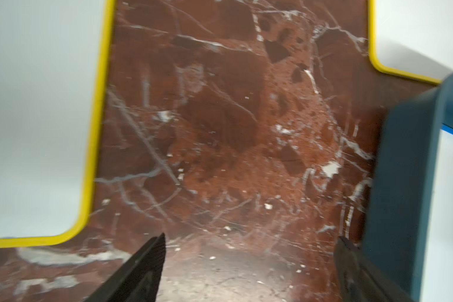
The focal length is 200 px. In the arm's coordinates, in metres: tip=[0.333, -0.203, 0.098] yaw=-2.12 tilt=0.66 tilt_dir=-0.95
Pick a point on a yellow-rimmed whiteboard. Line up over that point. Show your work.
Yellow-rimmed whiteboard: at (448, 12)
Spot straight below the gripper: (218, 208)
Error right in the picture ≈ 0.316 m
Error up in the picture ≈ 0.233 m
Picture right, in the arm's axes = (cos(yaw), sin(yaw)) = (cos(-2.12), sin(-2.12)) = (-0.522, -0.853)
Picture up, in the arm's axes = (-sin(yaw), cos(yaw)) = (0.853, -0.522)
Move = error right × picture right + error up × picture up = 0.316 × (-0.522, -0.853) + 0.233 × (0.853, -0.522) = (0.034, -0.391) m
Target = tip + move = (0.333, -0.203) + (0.034, -0.391) = (0.367, -0.594) m
Distance to move = √(0.034² + (-0.391)²) = 0.392 m
Lined up before the move (within 0.02 m)? 0.392 ≥ 0.02, so no
